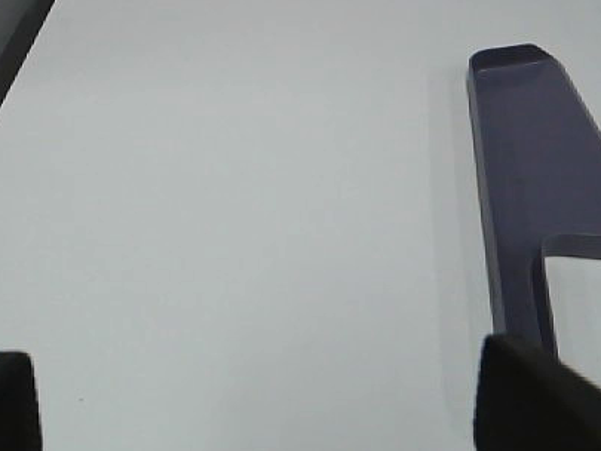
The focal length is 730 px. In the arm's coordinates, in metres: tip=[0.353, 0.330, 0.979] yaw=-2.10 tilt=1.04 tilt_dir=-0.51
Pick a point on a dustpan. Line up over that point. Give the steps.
Dustpan: at (549, 175)
Where the gripper would land: below the picture
Error right in the picture ≈ 0.206 m
Error up in the picture ≈ 0.280 m
Picture right, in the arm's axes = (cos(yaw), sin(yaw)) = (cos(-2.10), sin(-2.10)) = (-0.505, -0.863)
Picture up, in the arm's axes = (-sin(yaw), cos(yaw)) = (0.863, -0.505)
Move = error right × picture right + error up × picture up = 0.206 × (-0.505, -0.863) + 0.280 × (0.863, -0.505) = (0.138, -0.319) m
New position = tip + move = (0.353, 0.330) + (0.138, -0.319) = (0.491, 0.011) m
Distance to move = √(0.138² + (-0.319)²) = 0.348 m
Lined up before the move (within 0.02 m)? 0.348 ≥ 0.02, so no
